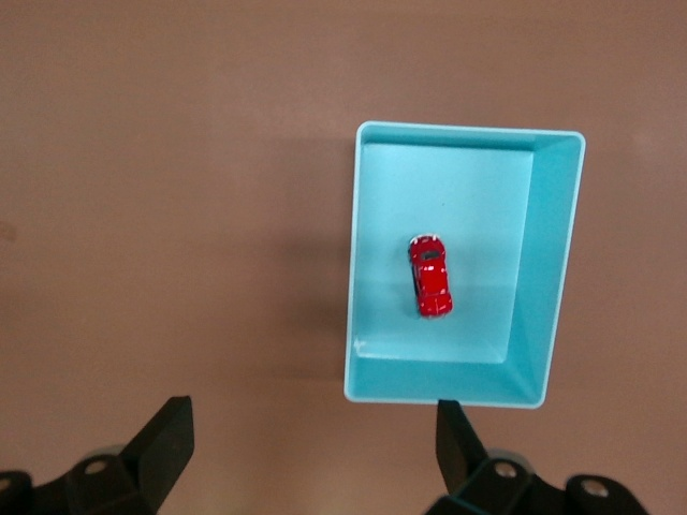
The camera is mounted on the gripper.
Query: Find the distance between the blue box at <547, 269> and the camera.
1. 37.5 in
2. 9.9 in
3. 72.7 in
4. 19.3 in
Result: 4
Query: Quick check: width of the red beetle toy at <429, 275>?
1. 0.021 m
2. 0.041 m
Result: 2
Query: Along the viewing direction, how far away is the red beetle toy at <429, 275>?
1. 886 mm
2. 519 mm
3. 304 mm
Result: 2
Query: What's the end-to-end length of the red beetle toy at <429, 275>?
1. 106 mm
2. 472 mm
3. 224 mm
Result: 1
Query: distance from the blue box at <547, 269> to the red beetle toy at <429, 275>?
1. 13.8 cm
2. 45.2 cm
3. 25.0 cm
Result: 1
